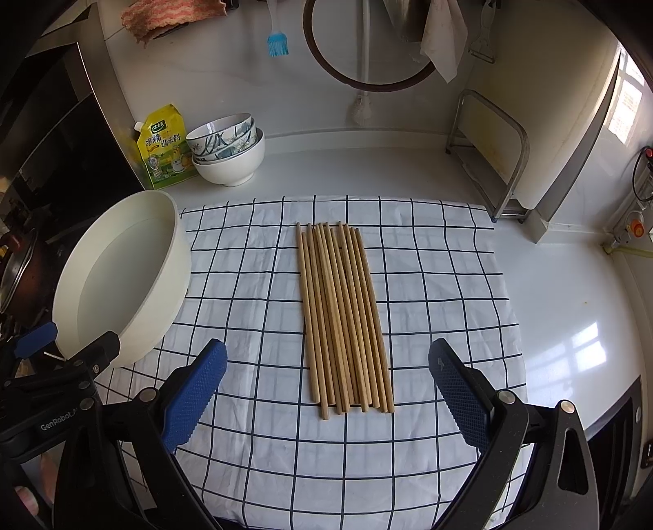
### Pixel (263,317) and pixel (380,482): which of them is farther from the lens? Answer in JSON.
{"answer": "pixel (263,317)"}

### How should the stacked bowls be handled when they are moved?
Gently, keeping them upright.

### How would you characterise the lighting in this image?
The scene is brightly lit, with window light reflecting off the glossy surface at the right.

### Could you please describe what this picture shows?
The picture shows a kitchen counter where a bundle of wooden chopsticks lies on a white checked cloth, with a large pale basin, stacked bowls and a yellow pouch nearby and black gripper arms in the foreground.

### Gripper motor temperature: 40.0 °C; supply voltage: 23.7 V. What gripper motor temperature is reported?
40.0 °C

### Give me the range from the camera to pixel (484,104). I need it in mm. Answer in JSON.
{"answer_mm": 281}

